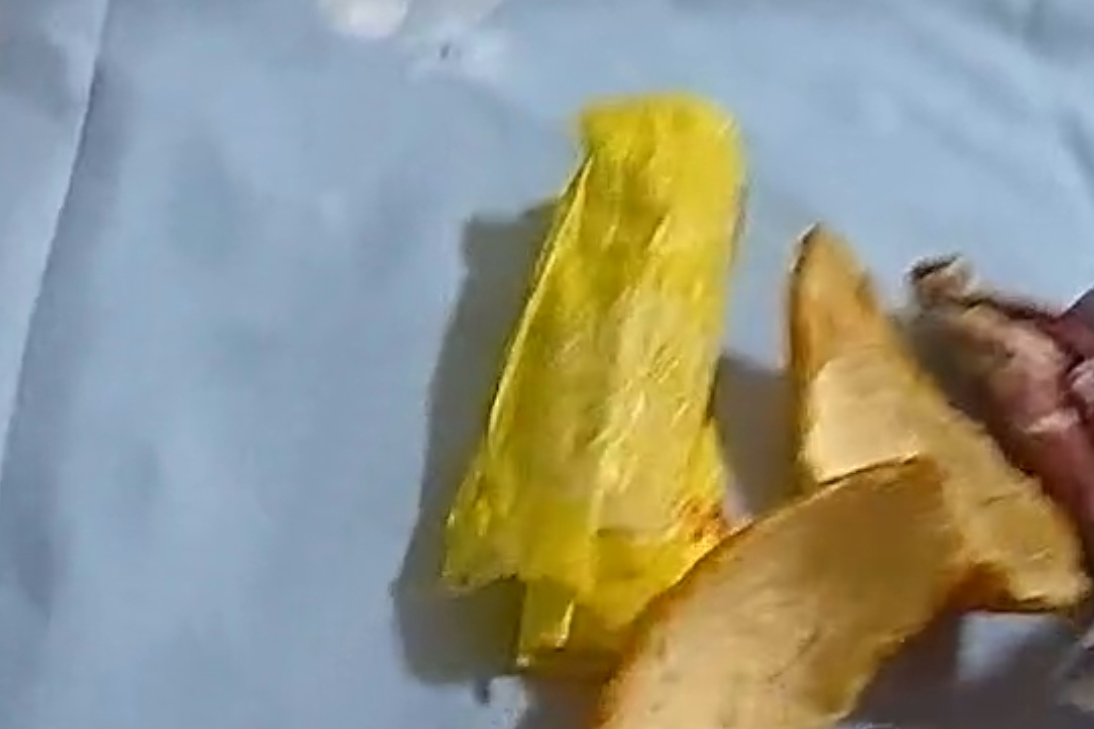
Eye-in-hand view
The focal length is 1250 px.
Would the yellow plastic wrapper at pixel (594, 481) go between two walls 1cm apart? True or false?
False

